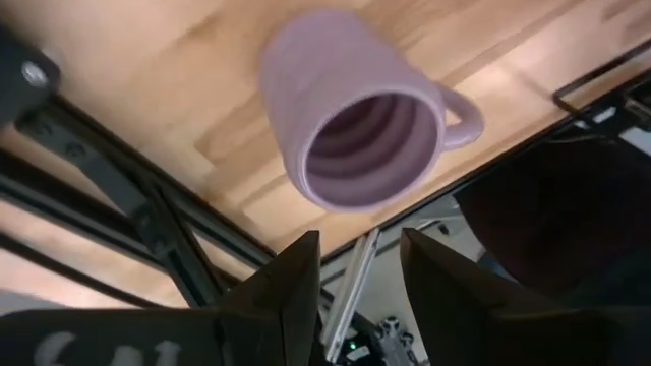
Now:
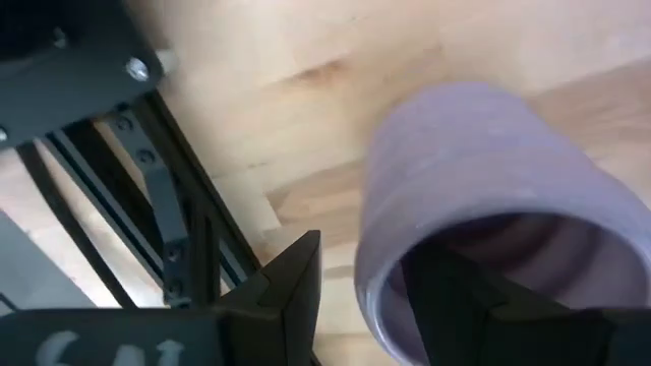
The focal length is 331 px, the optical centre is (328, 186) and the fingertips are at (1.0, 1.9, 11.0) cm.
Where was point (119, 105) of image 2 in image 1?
[24, 117]
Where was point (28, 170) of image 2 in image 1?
out of view
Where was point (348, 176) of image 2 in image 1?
[255, 106]
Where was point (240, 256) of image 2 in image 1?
[193, 205]
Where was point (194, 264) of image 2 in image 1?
[167, 224]
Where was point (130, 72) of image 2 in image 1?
[29, 80]
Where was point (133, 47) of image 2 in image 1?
[20, 54]
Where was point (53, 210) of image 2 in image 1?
out of view
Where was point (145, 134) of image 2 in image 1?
[66, 130]
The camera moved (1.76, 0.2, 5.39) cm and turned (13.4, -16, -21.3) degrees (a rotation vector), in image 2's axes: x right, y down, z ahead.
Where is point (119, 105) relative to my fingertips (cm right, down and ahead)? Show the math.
Same point in image 1: (24, 117)
Lens distortion: small
With the camera's turn undone = (24, 117) rotated by (-13.4, 16, 21.3) degrees = (192, 130)
Shift in x = 192 - 119 = 73 px
Pixels from centre = 192 - 328 = -136 px
Depth = (focal length * move right - pixels from centre * move ahead) / shift = (331 * 1.76 - (-136) * 5.39) / 73 = (582.56 - (-733.04)) / 73 = 1315.6 / 73 = 18.0 cm
Right of the camera ≈ -11.5 cm
Down from the camera ≈ -4.5 cm
From the fingertips = (right, down, depth) - fingertips = (-11.5, -4.5, 18.0) - (1.0, 1.9, 11.0) = (-12.5, -6.4, 7.0) cm
Between the fingers? no
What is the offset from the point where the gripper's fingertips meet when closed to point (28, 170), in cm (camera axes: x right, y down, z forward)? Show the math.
Same point in image 1: out of view, so can't triangulate
Estimated depth ≈ 22.3 cm
Right of the camera ≈ -20.5 cm
Down from the camera ≈ -1.1 cm
From the fingertips = (right, down, depth) - fingertips = (-20.5, -1.1, 22.3) - (1.0, 1.9, 11.0) = (-21.5, -3.0, 11.3) cm
Between the fingers? no
